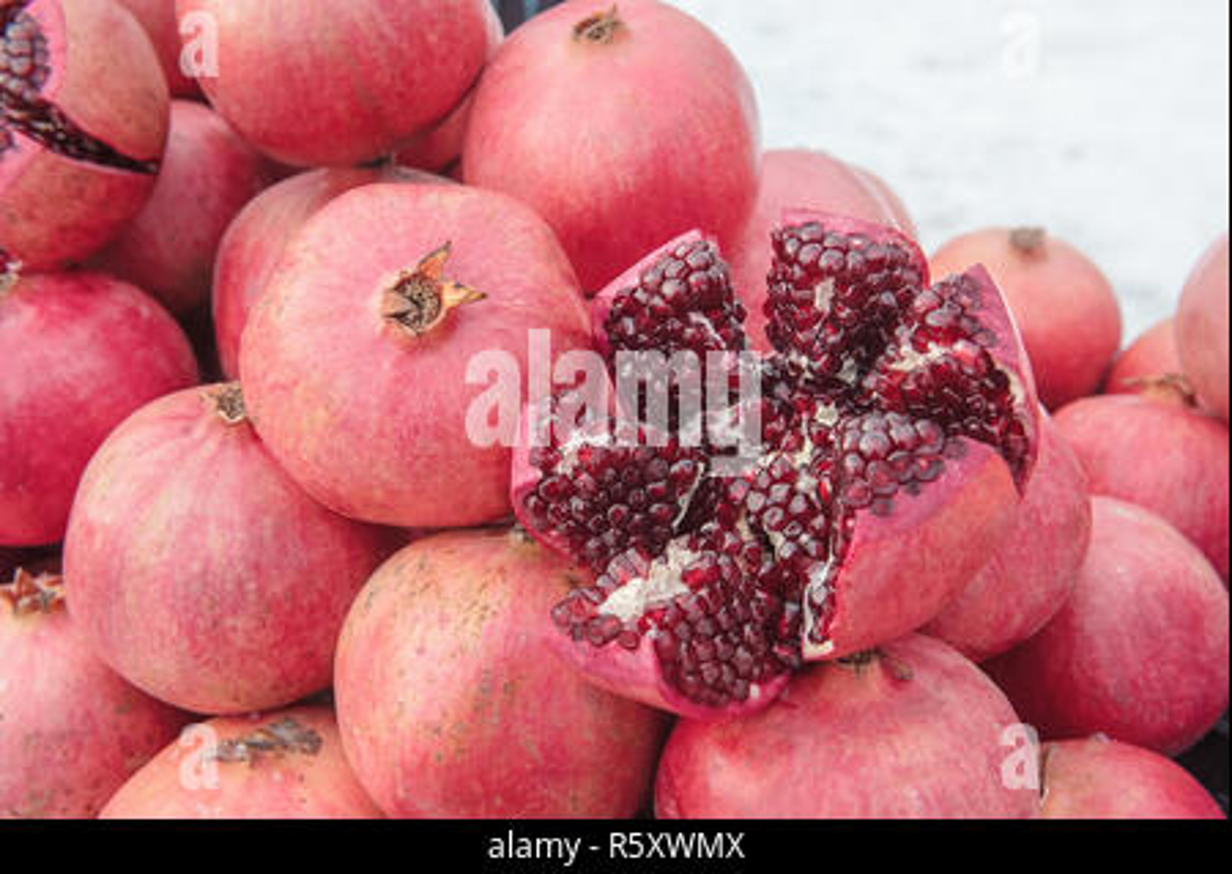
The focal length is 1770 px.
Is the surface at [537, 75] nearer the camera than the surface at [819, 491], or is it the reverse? the surface at [819, 491]
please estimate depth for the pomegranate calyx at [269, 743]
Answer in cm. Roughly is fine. 45 cm
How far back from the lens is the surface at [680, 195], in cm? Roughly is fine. 48 cm
